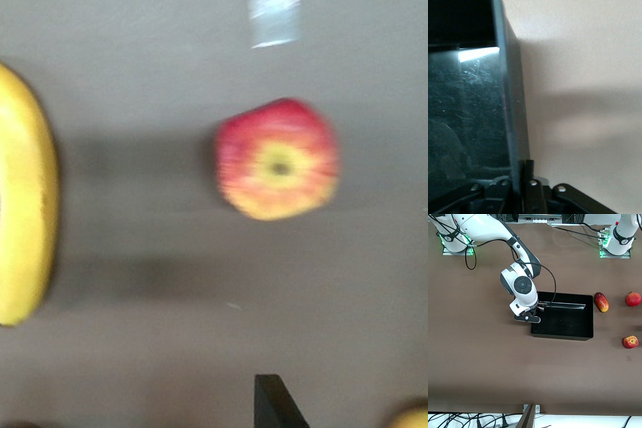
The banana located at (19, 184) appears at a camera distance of 0.292 meters.
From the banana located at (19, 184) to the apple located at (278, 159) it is 0.156 meters.
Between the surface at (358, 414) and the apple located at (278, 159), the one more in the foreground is the apple located at (278, 159).
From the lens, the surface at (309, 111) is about 0.271 meters away.
